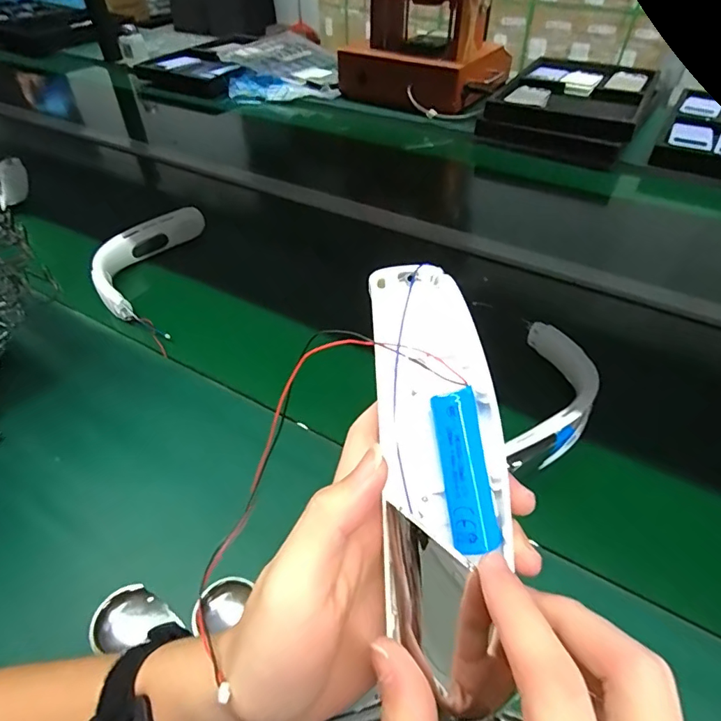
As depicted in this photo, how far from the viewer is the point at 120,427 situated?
499mm

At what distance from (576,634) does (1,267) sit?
49.9 centimetres

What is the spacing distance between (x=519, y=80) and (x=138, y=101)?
1153mm

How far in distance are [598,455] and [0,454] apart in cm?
78.9

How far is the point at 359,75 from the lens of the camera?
4.161ft

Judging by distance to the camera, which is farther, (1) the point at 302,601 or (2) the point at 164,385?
(2) the point at 164,385

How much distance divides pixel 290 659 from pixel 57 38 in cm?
223.8

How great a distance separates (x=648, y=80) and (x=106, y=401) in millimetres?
1354

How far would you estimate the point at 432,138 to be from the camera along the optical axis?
1.16 m

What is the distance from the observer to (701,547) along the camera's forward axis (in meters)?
0.65

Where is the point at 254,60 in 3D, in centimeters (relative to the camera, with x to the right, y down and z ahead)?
(-31.8, -90.4, 145.4)

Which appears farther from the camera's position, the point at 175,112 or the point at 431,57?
the point at 175,112

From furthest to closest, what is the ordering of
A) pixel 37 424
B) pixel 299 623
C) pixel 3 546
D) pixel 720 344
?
1. pixel 720 344
2. pixel 37 424
3. pixel 3 546
4. pixel 299 623

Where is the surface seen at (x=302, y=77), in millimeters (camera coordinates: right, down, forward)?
(-169, -821, 1402)

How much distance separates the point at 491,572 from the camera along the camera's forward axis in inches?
6.90

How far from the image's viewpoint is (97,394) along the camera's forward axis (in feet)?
1.71

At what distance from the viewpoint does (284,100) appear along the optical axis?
1.27 meters

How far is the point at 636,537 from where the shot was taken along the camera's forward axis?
71.2cm

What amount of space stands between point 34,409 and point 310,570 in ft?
1.56

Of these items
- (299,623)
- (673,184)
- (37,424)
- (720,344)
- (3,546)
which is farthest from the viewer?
(720,344)

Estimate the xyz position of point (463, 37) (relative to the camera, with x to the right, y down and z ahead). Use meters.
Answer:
(0.232, -0.730, 1.091)

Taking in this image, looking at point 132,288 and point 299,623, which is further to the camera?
point 132,288

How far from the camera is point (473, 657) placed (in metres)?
0.20
